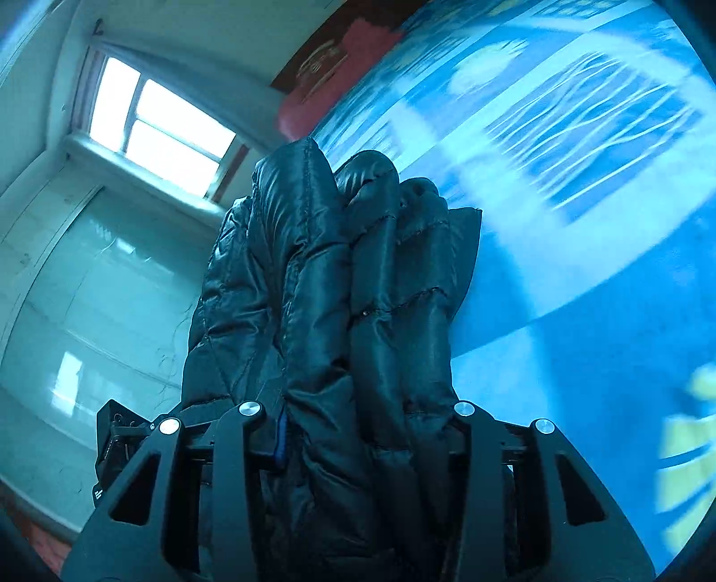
Which is farther out, the spot at (203,263) or the spot at (446,159)?
The spot at (203,263)
Which is farther out, the spot at (181,213) or the spot at (522,161)?
The spot at (181,213)
Which is farther out, the spot at (167,168) or the spot at (142,415)?
The spot at (167,168)
For this image, determine the depth of the spot at (135,185).
5.3 ft
What's the 3D distance the spot at (203,263) to the spot at (522,161)?
8.5 ft
